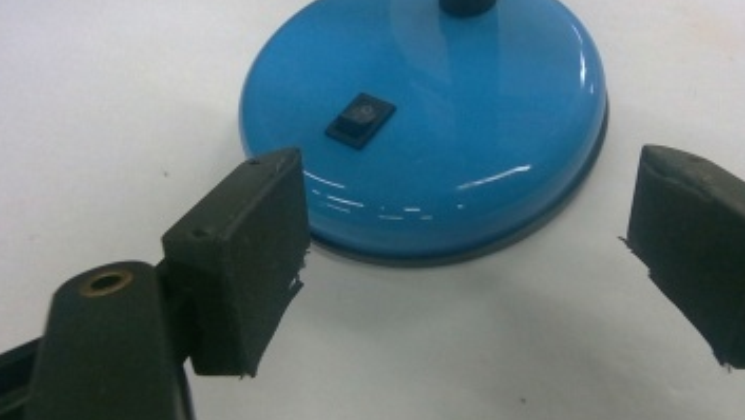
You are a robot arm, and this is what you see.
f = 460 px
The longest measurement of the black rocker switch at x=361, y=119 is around 0.020 meters.
